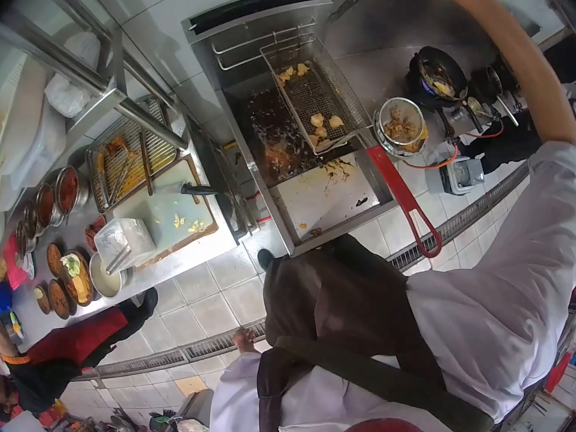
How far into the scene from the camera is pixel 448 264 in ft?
5.221

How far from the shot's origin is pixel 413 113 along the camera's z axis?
0.798 meters

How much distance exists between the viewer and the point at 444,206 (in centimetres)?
157.6

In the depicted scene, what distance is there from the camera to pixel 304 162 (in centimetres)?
79.9

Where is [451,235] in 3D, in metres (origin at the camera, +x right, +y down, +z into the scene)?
(1.396, 0.155, 1.613)

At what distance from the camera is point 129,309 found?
4.859 feet

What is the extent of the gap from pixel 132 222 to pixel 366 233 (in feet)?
4.538

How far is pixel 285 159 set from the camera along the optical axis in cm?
80.8

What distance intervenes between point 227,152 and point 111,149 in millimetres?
845

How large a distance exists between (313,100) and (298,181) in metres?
0.275

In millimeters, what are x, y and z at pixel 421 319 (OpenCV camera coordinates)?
(132, 101, 184)

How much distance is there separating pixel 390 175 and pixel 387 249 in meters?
1.267

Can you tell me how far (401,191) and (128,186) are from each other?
828 millimetres

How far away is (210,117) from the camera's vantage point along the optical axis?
106.4 cm

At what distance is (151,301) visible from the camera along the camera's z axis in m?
1.543

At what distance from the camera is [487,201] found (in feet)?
5.325

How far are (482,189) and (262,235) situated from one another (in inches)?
79.47

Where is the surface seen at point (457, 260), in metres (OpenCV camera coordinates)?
(1.449, 0.373, 1.573)
